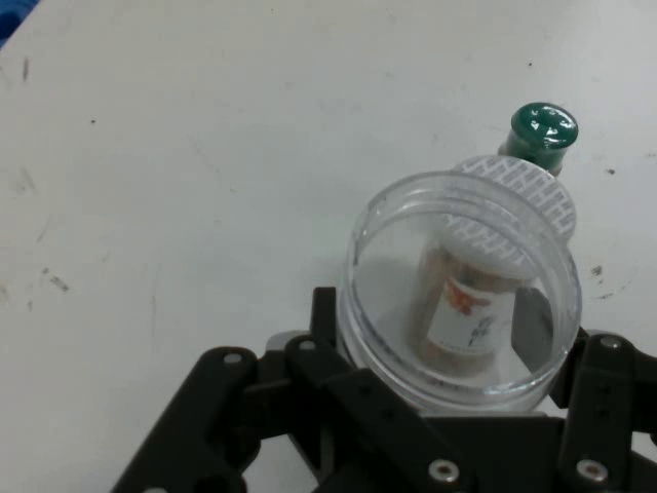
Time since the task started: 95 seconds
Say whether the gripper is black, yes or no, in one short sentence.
Yes, the gripper is black.
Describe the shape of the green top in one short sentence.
The green top is round.
How far is the green-capped bottle @ (543, 125) from me, looking through this camera? Answer in a sentence.
Measured from the camera, the green-capped bottle @ (543, 125) is 34.1 cm away.
How far away does the surface at (79, 99) sit from the point where this was shot? Answer in a sentence.
The distance from the camera to the surface at (79, 99) is 49.2 cm.
Between the surface at (487, 430) and the surface at (79, 124), what's closest to the camera? Answer in a sentence.
Checking the surface at (487, 430) against the surface at (79, 124), the one with less depth is the surface at (487, 430).
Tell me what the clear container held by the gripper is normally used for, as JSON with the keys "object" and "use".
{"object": "clear container", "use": "storing small items or food"}
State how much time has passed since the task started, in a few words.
95 seconds
What is the distance between the camera and the surface at (331, 391)? Answer in a sentence.
From the look of it, the surface at (331, 391) is 11.7 cm from the camera.
